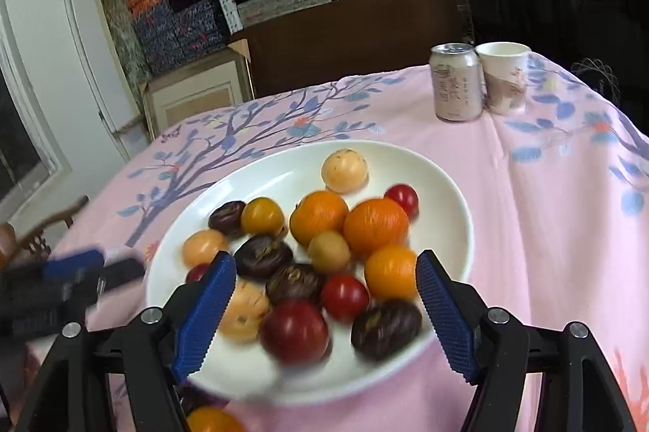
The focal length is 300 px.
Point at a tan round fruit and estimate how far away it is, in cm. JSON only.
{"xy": [345, 170], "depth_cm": 27.5}
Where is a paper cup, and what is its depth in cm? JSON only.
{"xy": [504, 61], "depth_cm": 29.3}
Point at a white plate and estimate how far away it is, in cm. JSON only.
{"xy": [244, 373], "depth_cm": 15.5}
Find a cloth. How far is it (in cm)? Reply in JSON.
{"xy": [572, 221], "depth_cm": 17.6}
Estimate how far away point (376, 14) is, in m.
0.968
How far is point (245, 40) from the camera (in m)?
1.104
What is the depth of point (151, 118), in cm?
132.6
